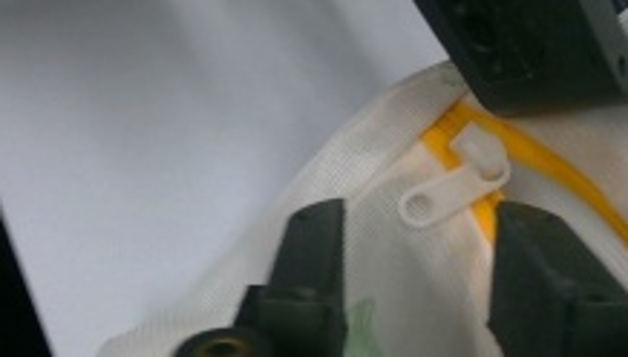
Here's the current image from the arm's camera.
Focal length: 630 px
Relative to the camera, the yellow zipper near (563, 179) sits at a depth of 9.4 cm.
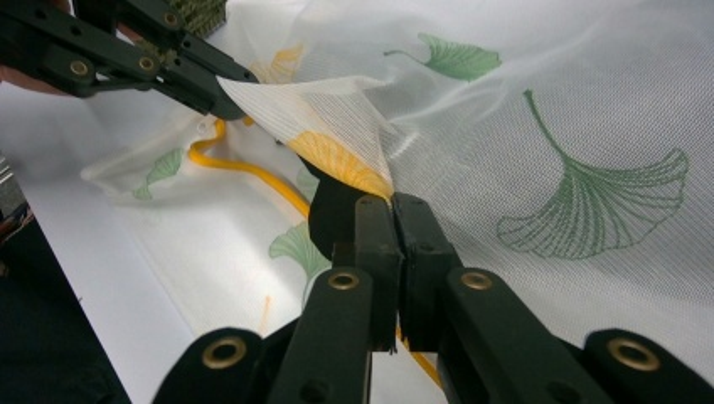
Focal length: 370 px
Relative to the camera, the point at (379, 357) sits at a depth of 17.6 cm.
